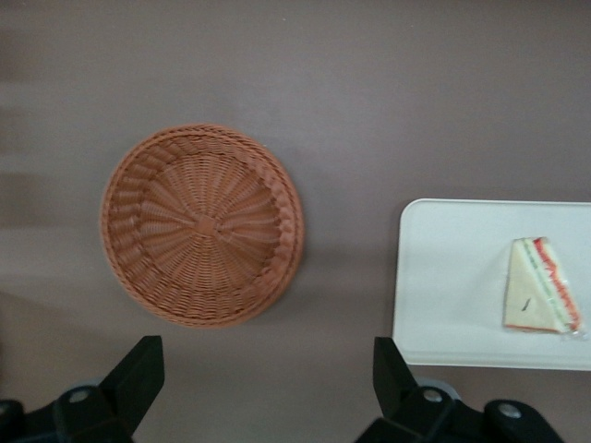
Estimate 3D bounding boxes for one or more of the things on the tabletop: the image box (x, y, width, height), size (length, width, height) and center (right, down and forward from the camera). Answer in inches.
brown wicker basket: [101, 125, 203, 203], [11.1, 10.9, 2.4], [-5.2, 0.3, 20.8] in

